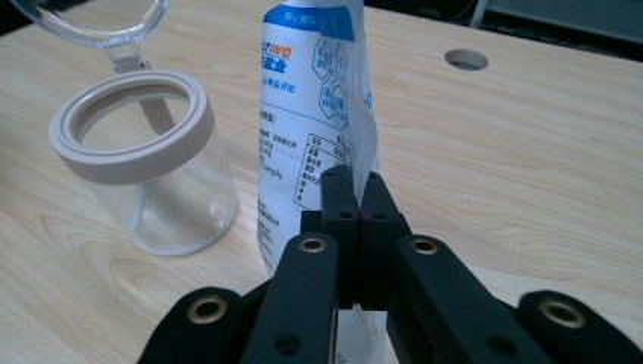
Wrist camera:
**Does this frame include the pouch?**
yes

